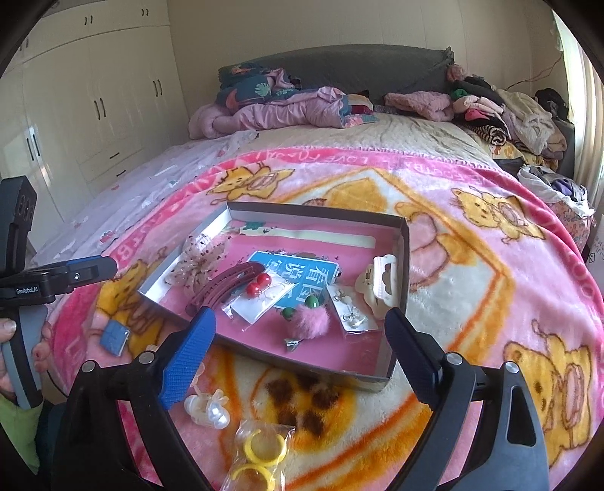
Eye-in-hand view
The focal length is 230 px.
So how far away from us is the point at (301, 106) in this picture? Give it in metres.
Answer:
Depth: 1.117 m.
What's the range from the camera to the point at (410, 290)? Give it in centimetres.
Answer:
I'd say 24.9 cm.
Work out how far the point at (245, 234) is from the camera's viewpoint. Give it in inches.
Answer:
Somewhere near 14.7 in.
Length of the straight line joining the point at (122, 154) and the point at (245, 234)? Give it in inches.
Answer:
roughly 90.7 in
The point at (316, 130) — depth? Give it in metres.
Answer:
The camera is 1.045 m from the point at (316, 130).
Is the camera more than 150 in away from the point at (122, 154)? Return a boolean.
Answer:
false
